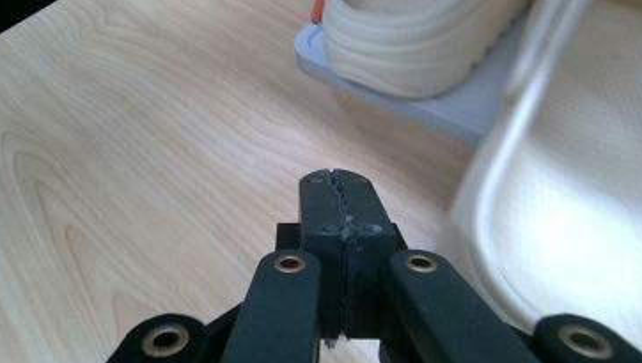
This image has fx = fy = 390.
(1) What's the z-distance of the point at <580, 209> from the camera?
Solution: 0.167 m
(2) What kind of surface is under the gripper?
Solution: A light wood-grain surface
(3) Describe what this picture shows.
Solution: A closed black robot gripper points over a light wood-grain surface, with a ridged cream object on a pale blue-grey base and a white, tray-like item with a raised rim beyond it.
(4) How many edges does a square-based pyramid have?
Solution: Eight edges
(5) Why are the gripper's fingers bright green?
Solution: They aren't green; they're black.
